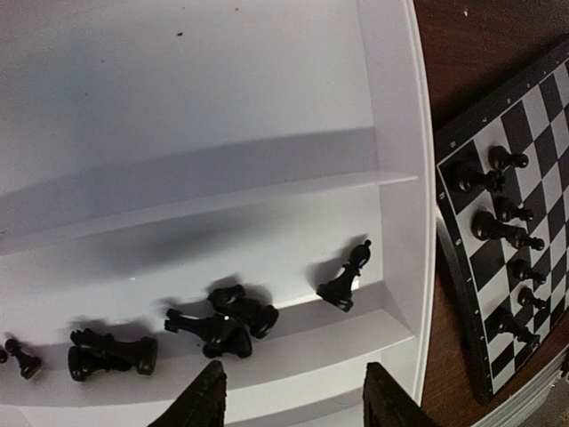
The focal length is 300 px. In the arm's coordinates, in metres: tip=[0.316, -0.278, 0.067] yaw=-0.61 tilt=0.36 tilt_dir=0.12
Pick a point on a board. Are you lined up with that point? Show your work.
Board: at (522, 117)
Where the gripper would land: (272, 321)
Error right in the picture ≈ 0.166 m
Error up in the picture ≈ 0.110 m
Picture right, in the arm's axes = (cos(yaw), sin(yaw)) = (cos(-0.61), sin(-0.61)) = (0.820, -0.573)
Picture up, in the arm's axes = (-sin(yaw), cos(yaw)) = (0.573, 0.820)
Move = error right × picture right + error up × picture up = 0.166 × (0.820, -0.573) + 0.110 × (0.573, 0.820) = (0.199, -0.005) m
Goal = tip + move = (0.316, -0.278) + (0.199, -0.005) = (0.515, -0.283) m
Distance to move = √(0.199² + (-0.005)²) = 0.199 m
Lined up (within 0.02 m)? 0.199 ≥ 0.02, so no
